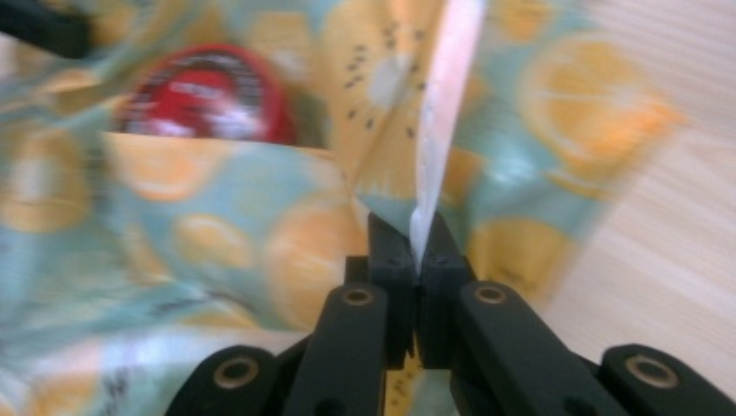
In terms of distance from the camera, by what margin does pixel 525,106 exceed the jar at 209,96?
Answer:
4.0 centimetres
Work out how far pixel 302,165 is from the camera's viewpoint.
Answer:
11.1 centimetres
Depth estimate for pixel 469,149, please.
Answer:
17.1 centimetres
Does pixel 85,45 fall at a range of less than 46 centimetres from the camera? (Y/N)
Answer:
Y
Which has the larger distance to the camera, pixel 148,141 or pixel 535,97?
Answer:
Pixel 535,97
